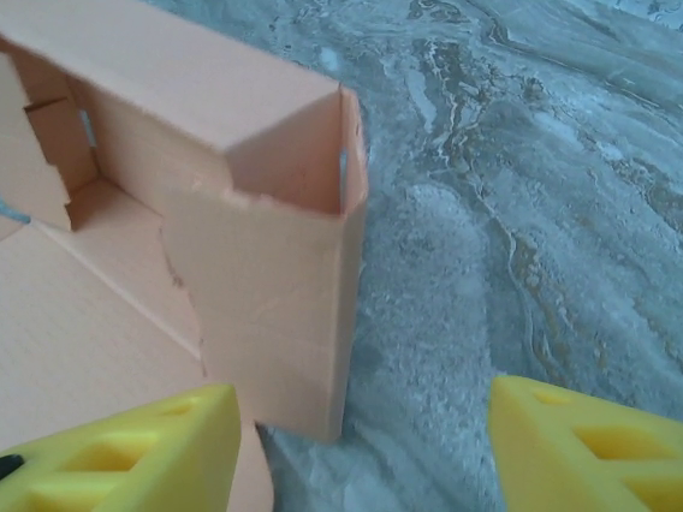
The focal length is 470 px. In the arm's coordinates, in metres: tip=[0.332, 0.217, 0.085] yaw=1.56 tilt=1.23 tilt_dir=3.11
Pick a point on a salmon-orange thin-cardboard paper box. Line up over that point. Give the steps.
Salmon-orange thin-cardboard paper box: pixel (189, 246)
Where the gripper would land: (350, 501)
Gap right in the picture ≈ -0.037 m
Gap up in the picture ≈ 0.029 m
Picture right, in the arm's axes = (cos(yaw), sin(yaw)) = (cos(1.56), sin(1.56)) = (0.011, 1.000)
Picture up, in the arm's axes = (-sin(yaw), cos(yaw)) = (-1.000, 0.011)
Move = gap right × picture right + gap up × picture up = -0.037 × (0.011, 1.000) + 0.029 × (-1.000, 0.011) = (-0.029, -0.037) m
New position = tip + move = (0.332, 0.217) + (-0.029, -0.037) = (0.303, 0.180) m
Length of the move = √((-0.029)² + (-0.037)²) = 0.047 m
Lined up before the move (within 0.02 m)? 0.047 ≥ 0.02, so no
